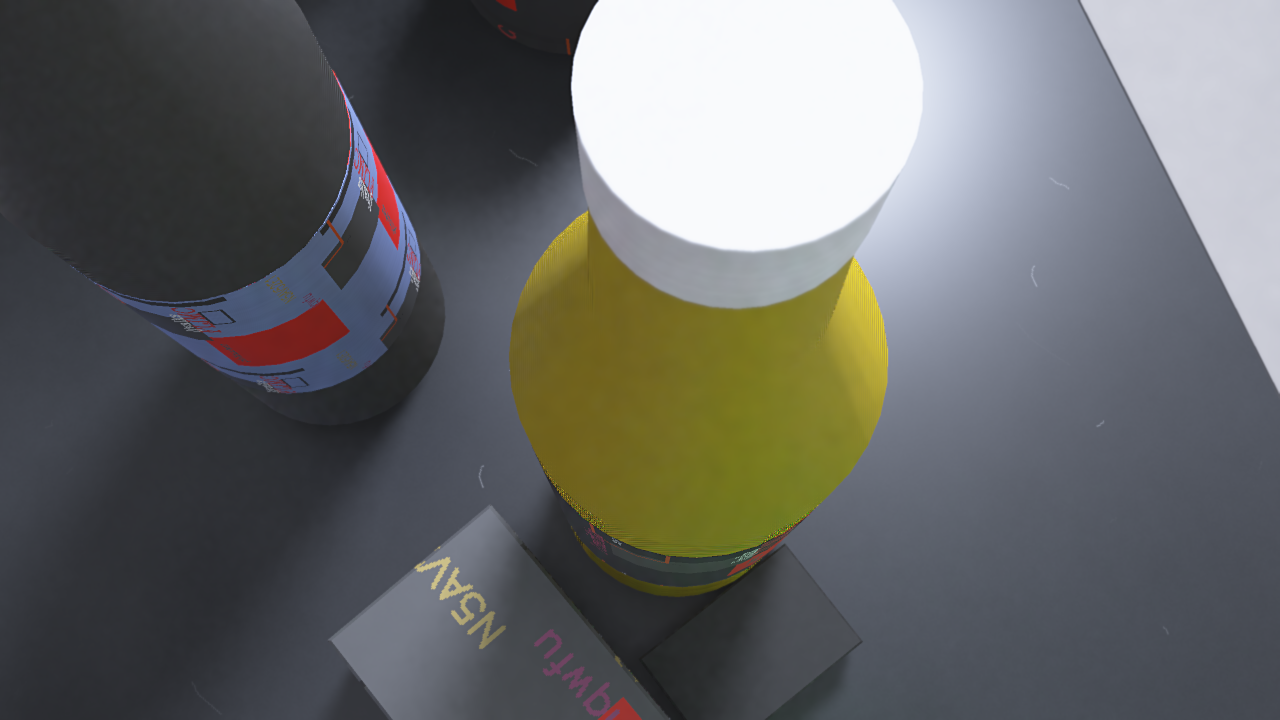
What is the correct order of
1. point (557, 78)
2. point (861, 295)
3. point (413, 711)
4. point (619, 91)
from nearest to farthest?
point (619, 91) → point (861, 295) → point (413, 711) → point (557, 78)

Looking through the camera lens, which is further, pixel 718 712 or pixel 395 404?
pixel 395 404

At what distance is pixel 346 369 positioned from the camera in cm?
28.9

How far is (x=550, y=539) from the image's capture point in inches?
12.87

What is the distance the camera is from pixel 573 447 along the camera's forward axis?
180 millimetres

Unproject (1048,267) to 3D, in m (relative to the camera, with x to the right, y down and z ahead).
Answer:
(0.113, -0.026, 0.345)

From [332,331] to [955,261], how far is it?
0.17m

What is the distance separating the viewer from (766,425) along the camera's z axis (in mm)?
163

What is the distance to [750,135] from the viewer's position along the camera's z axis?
0.10 m

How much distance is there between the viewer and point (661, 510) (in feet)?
0.59

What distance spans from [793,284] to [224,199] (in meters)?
0.12

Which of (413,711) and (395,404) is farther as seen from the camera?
(395,404)

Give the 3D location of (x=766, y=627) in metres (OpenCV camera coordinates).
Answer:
(0.031, 0.065, 0.303)

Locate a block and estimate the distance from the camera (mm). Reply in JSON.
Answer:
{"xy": [752, 645], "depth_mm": 302}

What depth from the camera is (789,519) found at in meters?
0.19

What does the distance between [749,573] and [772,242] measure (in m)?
0.21

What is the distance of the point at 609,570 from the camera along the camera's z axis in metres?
0.31

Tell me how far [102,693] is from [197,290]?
0.15 m
